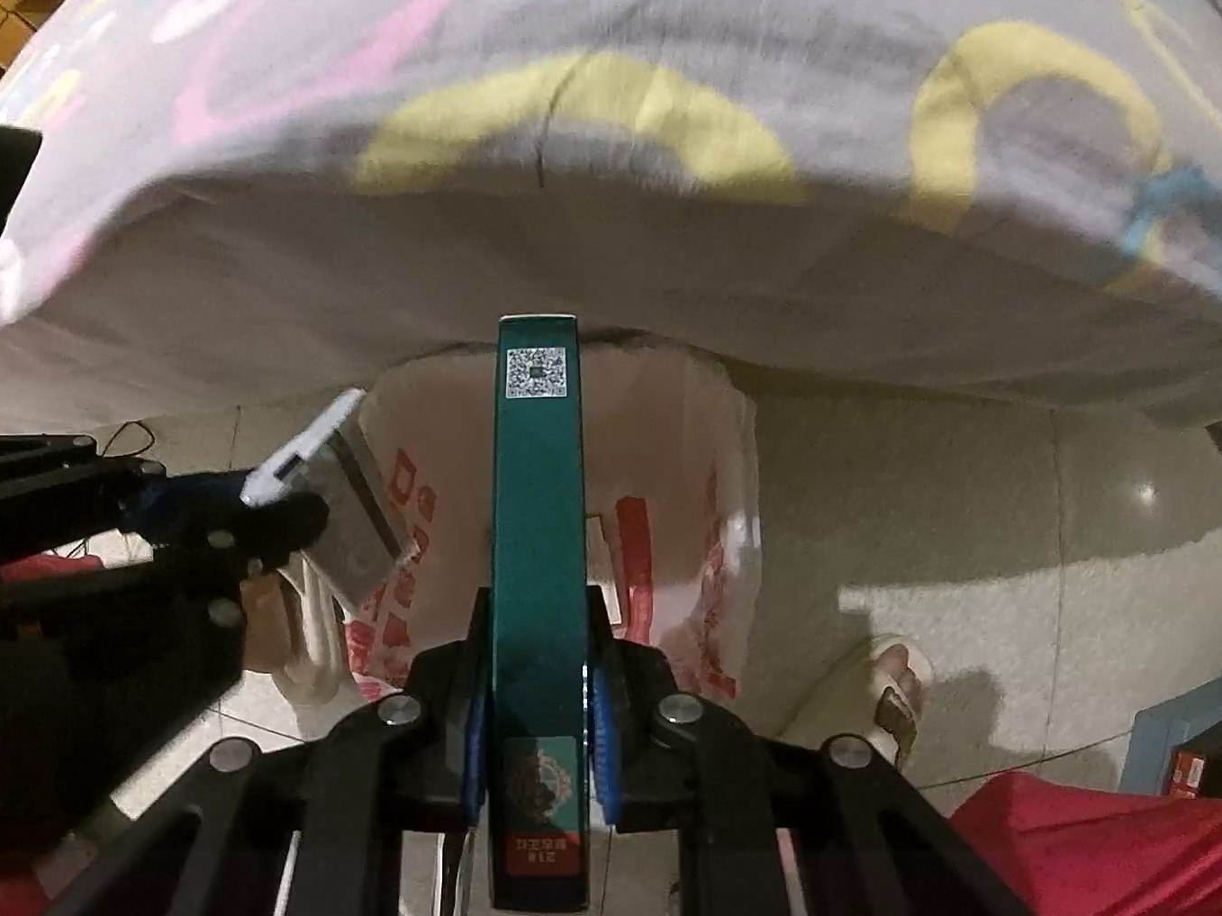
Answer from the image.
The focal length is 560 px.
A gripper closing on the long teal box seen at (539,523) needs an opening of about 0.6 inches.
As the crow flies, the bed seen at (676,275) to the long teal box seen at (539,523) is 4.0 inches.
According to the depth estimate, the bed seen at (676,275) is 6.2 inches from the camera.
